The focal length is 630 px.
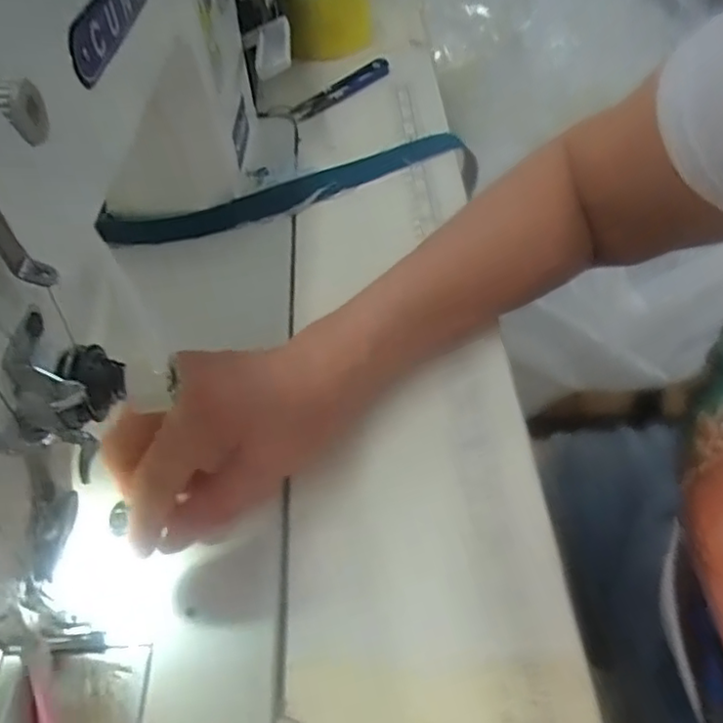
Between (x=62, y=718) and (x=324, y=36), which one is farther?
(x=324, y=36)

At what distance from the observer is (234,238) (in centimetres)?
43.8

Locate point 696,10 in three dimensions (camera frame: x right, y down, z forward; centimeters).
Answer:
(33.7, -35.4, 62.9)

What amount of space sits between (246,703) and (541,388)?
0.39 metres

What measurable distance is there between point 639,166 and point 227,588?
289 mm

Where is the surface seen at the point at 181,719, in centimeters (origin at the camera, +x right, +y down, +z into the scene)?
(-7.1, 14.0, 24.5)

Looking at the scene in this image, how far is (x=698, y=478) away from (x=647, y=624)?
189 millimetres

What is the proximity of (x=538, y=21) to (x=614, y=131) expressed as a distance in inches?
15.11

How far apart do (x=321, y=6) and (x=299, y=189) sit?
203 mm

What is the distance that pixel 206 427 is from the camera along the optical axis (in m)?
0.25

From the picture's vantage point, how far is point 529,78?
0.64 meters

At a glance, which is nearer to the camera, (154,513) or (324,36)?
(154,513)

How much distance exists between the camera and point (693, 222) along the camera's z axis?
32.3cm

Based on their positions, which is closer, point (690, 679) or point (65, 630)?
point (65, 630)

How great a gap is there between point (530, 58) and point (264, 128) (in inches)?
11.52

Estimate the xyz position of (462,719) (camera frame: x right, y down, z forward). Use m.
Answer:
(0.039, 0.137, 0.239)

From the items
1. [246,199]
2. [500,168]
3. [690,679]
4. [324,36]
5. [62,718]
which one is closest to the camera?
[62,718]

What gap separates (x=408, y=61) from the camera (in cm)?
56.5

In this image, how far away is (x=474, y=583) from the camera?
27.5cm

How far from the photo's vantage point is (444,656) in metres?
0.26

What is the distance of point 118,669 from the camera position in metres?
0.26

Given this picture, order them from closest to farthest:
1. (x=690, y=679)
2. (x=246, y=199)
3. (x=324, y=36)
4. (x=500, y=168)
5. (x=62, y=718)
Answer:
(x=62, y=718) < (x=690, y=679) < (x=246, y=199) < (x=324, y=36) < (x=500, y=168)

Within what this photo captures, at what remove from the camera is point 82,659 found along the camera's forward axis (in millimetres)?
260
